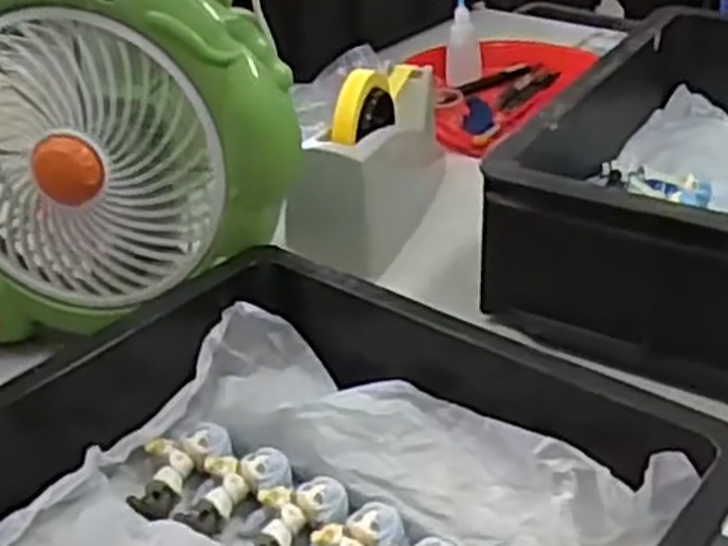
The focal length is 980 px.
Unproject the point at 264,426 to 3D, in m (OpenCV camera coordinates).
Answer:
(-0.054, 0.083, 0.535)

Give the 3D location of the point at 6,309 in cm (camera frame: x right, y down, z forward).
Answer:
(-22.7, 2.4, 63.5)

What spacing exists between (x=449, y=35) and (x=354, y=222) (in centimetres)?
40.4

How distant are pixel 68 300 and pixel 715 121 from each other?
0.576m

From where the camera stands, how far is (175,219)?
0.639 m

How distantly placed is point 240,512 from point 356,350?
0.408 ft

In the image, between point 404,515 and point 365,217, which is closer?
point 404,515

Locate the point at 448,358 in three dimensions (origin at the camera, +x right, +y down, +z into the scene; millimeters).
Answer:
(49, 50, 571)

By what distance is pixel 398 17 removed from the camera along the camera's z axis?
44.61 inches

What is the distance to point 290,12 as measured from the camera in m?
0.991

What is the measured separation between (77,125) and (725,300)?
0.388 m

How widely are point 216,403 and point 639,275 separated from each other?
26.2 centimetres

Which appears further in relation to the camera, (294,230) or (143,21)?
(294,230)

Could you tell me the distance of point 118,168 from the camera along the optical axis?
1.886 feet

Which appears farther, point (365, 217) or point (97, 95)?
point (365, 217)

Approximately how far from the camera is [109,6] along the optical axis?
526mm

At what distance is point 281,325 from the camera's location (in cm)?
56.7

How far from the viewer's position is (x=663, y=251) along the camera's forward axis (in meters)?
0.571

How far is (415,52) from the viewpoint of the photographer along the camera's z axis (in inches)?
39.70

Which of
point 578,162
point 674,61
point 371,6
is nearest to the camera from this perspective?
point 578,162

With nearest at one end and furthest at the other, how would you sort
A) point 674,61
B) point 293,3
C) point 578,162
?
point 578,162
point 674,61
point 293,3

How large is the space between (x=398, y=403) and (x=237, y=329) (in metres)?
0.106

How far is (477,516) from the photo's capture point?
46.8cm
